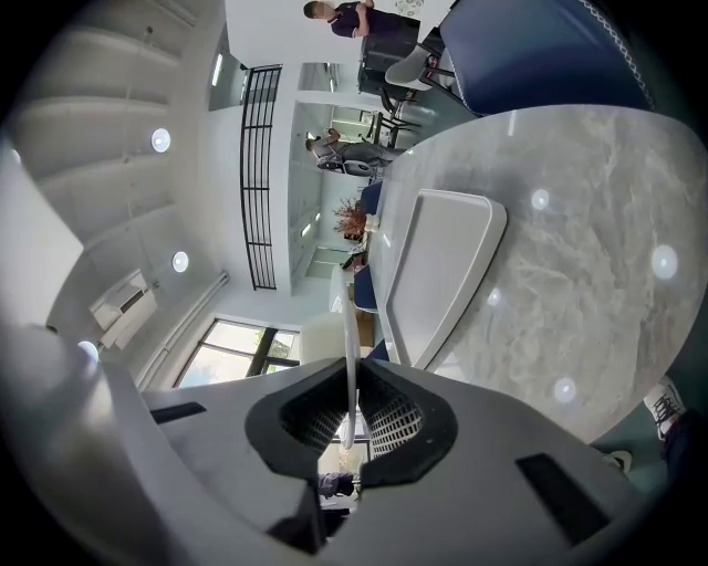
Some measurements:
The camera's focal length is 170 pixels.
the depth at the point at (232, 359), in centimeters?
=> 331.1
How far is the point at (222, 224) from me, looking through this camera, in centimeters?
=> 382.1
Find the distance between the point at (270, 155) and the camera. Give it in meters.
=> 3.096
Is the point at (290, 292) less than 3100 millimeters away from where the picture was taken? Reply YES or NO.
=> NO.
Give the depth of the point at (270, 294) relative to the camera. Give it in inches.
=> 196.8
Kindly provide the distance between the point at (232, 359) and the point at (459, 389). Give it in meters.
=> 4.889
